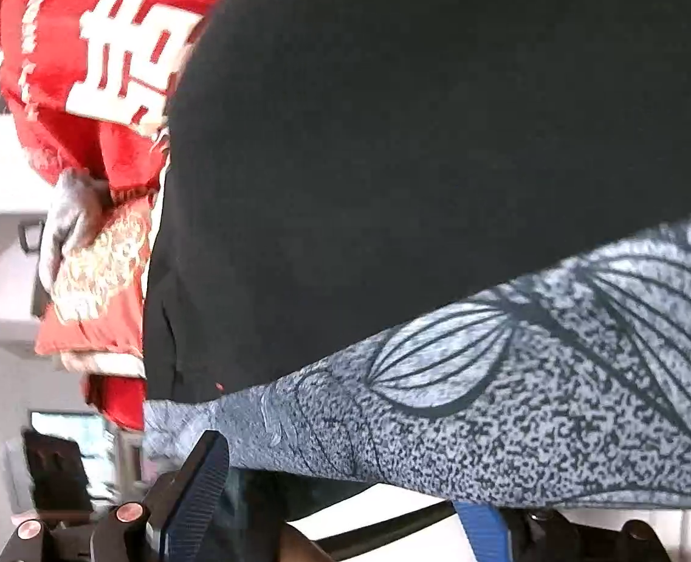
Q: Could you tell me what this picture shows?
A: A sideways view from a gripper shows a large black cloth beside a grey leaf-patterned fabric, with red and gold fabric items and part of a room in the background.
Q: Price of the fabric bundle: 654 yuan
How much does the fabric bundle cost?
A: The fabric bundle costs 654 yuan.
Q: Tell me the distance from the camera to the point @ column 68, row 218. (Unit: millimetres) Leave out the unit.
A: 683
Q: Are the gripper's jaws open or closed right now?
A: Open, spread apart
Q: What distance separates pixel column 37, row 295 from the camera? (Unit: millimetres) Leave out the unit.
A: 2107
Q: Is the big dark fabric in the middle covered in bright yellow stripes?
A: No, it's plain black
